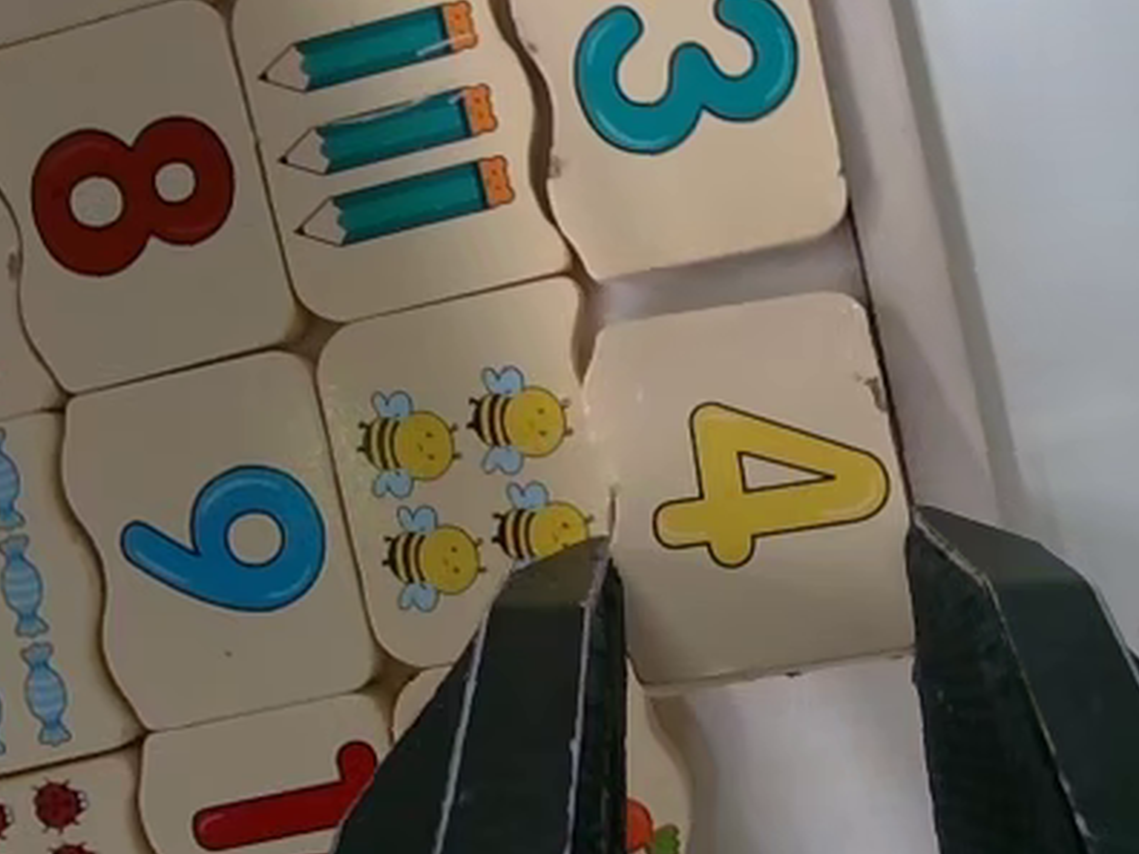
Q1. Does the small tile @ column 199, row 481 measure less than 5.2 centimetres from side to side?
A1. Yes

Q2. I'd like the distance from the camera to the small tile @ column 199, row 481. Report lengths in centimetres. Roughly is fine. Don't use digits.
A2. Eleven centimetres

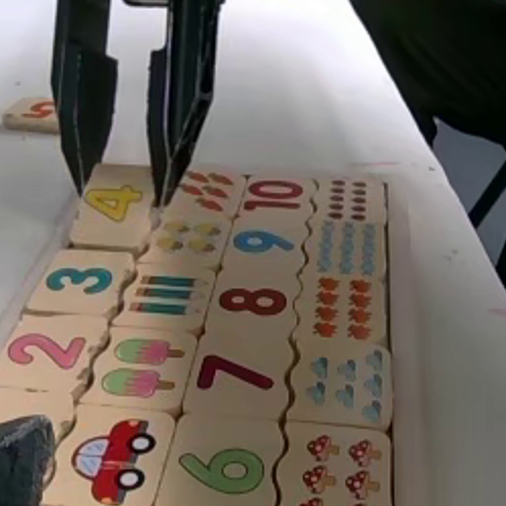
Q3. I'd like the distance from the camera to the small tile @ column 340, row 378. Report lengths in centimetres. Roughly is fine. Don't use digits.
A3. Twenty-three centimetres

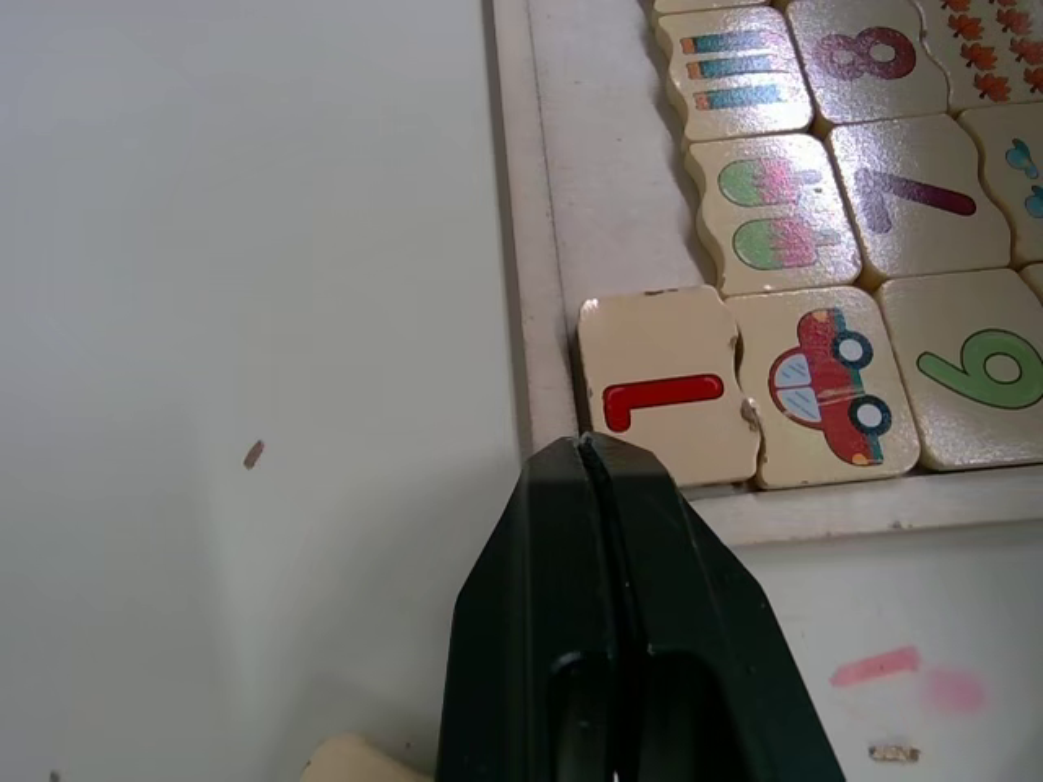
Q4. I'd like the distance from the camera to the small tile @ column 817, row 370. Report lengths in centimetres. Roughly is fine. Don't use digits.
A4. Eleven centimetres

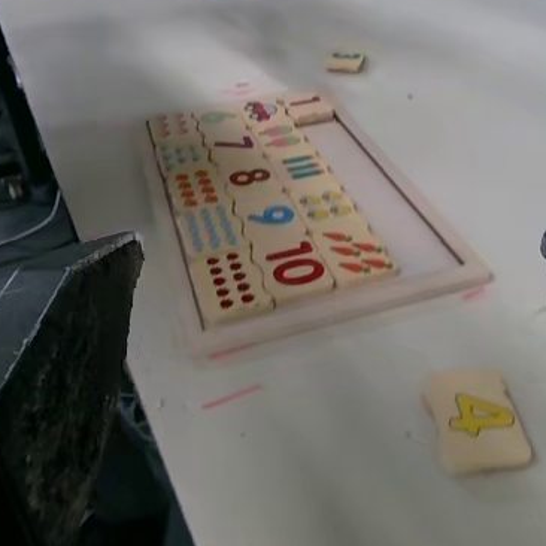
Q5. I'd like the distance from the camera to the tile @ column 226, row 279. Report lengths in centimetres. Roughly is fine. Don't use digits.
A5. Twenty-four centimetres

